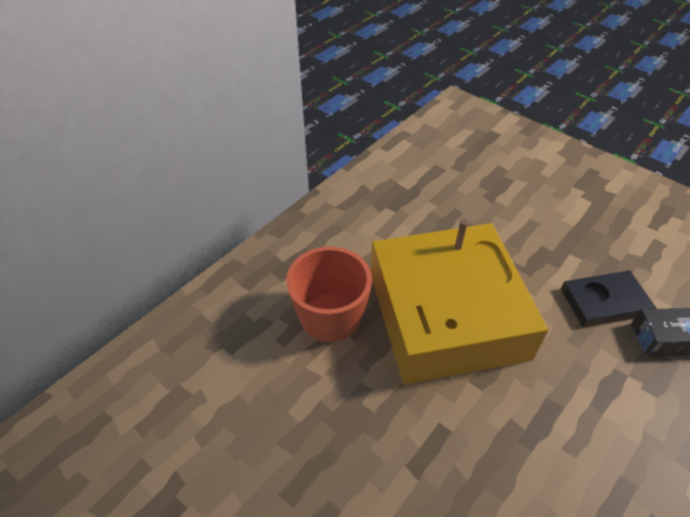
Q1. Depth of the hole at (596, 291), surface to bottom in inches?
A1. 0.3

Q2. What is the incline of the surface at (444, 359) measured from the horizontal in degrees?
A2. 90

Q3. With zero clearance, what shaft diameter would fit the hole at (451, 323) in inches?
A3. 0.4

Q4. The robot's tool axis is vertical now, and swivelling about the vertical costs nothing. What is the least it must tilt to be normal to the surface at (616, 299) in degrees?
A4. 0

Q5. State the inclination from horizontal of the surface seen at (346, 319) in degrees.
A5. 82

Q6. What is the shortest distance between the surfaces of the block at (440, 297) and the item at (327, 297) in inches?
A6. 0.5

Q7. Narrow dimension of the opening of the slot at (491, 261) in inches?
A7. 1.0

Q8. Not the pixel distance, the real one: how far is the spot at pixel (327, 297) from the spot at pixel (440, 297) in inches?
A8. 4.3

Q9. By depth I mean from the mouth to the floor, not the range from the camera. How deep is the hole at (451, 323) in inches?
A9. 0.3

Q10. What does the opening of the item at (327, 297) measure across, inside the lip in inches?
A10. 2.5

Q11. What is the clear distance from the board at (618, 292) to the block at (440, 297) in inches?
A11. 2.2

